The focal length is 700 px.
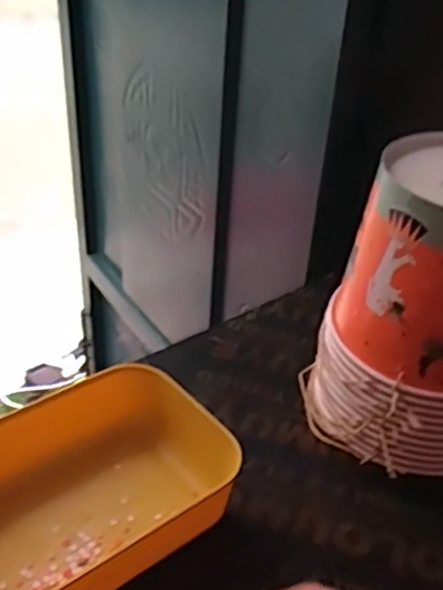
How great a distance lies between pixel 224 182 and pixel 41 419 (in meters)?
0.50

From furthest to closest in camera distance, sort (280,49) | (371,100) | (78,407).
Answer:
(280,49), (371,100), (78,407)

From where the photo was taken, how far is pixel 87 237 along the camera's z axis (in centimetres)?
141.2

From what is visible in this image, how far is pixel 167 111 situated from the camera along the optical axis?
103.0 centimetres

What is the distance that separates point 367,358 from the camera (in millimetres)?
509

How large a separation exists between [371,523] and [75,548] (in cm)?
20.7

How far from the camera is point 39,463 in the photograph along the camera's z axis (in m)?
0.51

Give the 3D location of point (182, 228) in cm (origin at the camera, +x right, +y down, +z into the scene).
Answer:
(-5.6, -9.6, 103.8)

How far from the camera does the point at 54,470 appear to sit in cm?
51.0

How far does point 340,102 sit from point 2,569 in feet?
1.64

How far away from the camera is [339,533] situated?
1.588 ft

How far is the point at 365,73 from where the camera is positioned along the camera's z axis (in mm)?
685

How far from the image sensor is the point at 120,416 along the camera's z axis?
536 mm

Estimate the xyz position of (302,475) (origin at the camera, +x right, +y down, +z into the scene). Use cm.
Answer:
(6.2, 13.8, 52.6)

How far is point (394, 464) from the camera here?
0.53m

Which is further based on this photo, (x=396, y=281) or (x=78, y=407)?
(x=78, y=407)

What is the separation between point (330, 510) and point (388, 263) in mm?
182

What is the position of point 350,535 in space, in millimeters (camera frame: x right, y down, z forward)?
(91, 170, 484)

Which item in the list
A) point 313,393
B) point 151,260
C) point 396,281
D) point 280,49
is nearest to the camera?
point 396,281

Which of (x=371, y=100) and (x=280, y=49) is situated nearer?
(x=371, y=100)

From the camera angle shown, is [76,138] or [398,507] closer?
[398,507]

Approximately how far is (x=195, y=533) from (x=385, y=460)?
162mm

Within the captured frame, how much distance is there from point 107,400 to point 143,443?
42 millimetres
